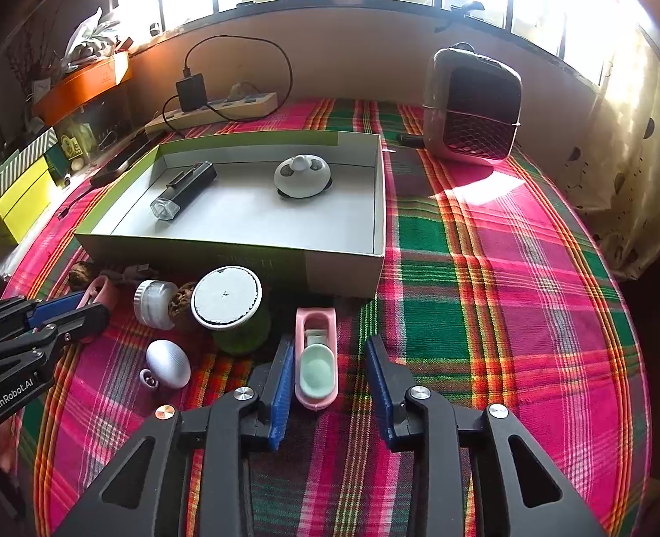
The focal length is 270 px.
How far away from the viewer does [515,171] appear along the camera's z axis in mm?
270

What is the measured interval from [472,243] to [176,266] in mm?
205

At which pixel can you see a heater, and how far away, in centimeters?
[472, 109], 20.3 centimeters

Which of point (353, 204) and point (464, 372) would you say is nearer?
point (464, 372)

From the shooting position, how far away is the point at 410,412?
2.81 inches

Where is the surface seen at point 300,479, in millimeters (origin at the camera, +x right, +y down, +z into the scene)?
(-13, 90, 87)

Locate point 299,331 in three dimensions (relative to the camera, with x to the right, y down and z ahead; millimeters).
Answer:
(-13, 28, 114)

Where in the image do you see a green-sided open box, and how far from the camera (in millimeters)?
(227, 251), 128 millimeters

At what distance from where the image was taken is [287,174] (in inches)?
7.80

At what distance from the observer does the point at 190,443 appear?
60mm

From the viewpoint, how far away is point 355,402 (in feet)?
0.36

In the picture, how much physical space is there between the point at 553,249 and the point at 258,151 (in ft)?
0.97

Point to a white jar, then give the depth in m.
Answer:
[154, 302], 0.116 m

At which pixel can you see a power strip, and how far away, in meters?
(218, 106), 0.352 meters

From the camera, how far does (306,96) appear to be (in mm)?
433

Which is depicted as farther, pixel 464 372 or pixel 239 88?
pixel 239 88

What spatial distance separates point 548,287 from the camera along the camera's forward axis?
14.9cm

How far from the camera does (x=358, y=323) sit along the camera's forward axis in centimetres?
13.6

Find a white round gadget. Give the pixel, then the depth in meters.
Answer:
[302, 176], 0.197 meters

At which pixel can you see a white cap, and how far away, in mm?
[231,311], 105 mm

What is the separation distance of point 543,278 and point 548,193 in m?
0.18

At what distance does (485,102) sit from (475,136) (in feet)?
0.14
